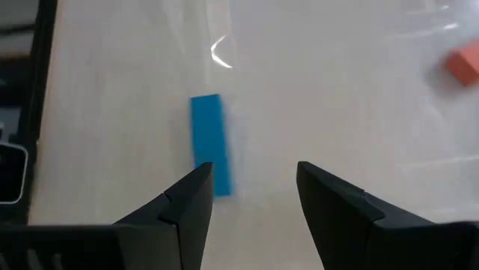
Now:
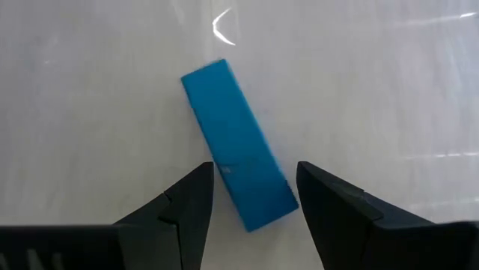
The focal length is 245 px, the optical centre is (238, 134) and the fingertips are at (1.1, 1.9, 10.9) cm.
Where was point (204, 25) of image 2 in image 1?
[204, 54]
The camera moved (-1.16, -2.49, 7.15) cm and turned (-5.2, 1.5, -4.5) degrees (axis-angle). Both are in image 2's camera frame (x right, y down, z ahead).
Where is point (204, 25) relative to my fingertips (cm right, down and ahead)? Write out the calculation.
Same point in image 1: (204, 54)
Lens distortion: small
Without the rotation = (204, 54) rotated by (5.2, -1.5, 4.5) degrees = (204, 25)
Disparity in x = 204 - 204 = 0 px, too small to triangulate
Estimated depth ≈ 12.8 cm
Right of the camera = (x - centre x) * depth / focal length = (204 - 238) * 12.8 / 245 = -1.8 cm
Down from the camera = (y - centre y) * depth / focal length = (25 - 134) * 12.8 / 245 = -5.7 cm
From the fingertips = (right, down, depth) - fingertips = (-1.8, -5.7, 12.8) - (1.1, 1.9, 10.9) = (-2.9, -7.6, 1.9) cm
Between the fingers? no
